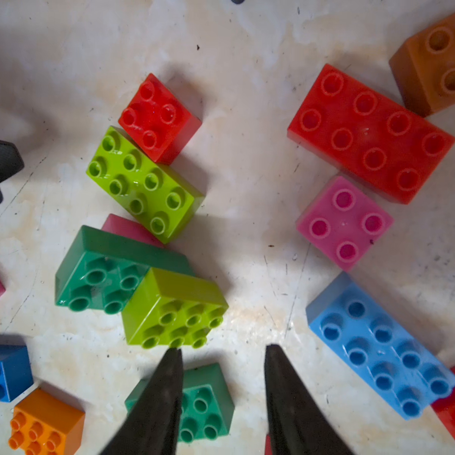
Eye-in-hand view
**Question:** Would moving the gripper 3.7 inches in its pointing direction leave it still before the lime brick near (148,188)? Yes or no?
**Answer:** No

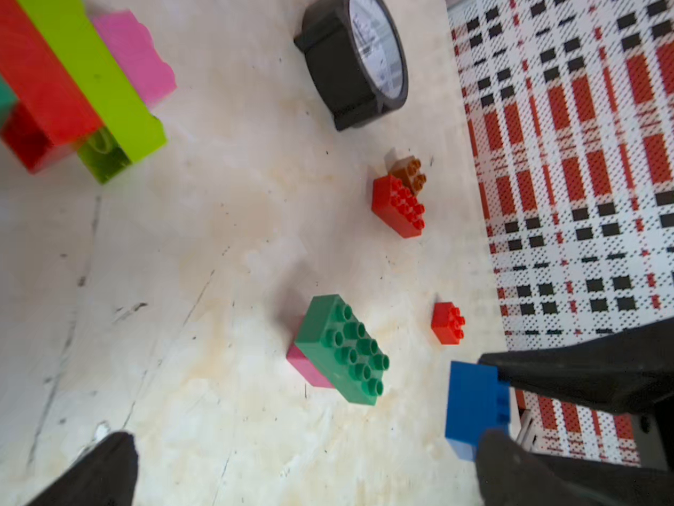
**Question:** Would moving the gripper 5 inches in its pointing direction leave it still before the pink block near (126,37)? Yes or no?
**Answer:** No

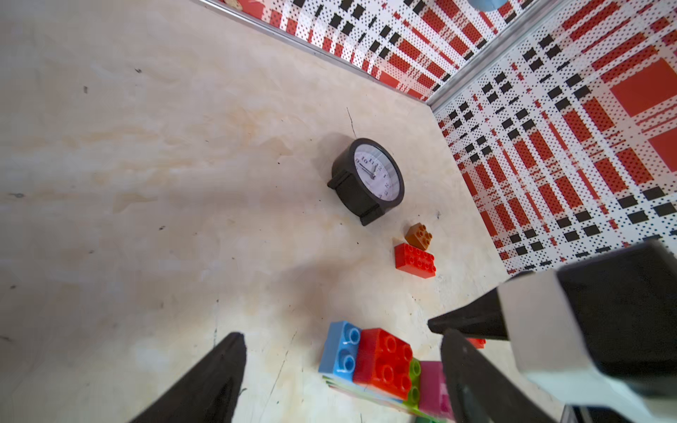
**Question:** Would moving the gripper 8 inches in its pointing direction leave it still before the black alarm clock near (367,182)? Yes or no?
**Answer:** Yes

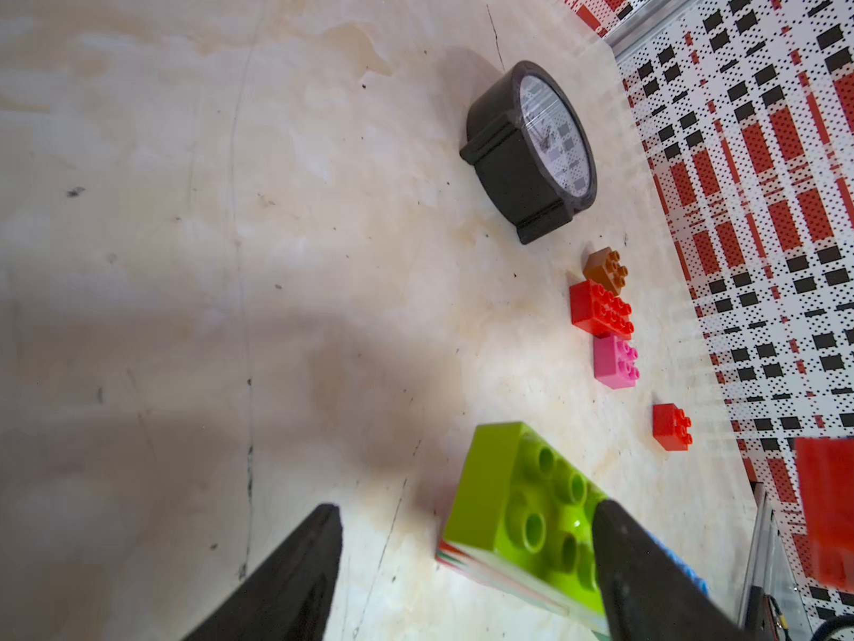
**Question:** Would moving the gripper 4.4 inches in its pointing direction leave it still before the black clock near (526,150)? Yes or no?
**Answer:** Yes

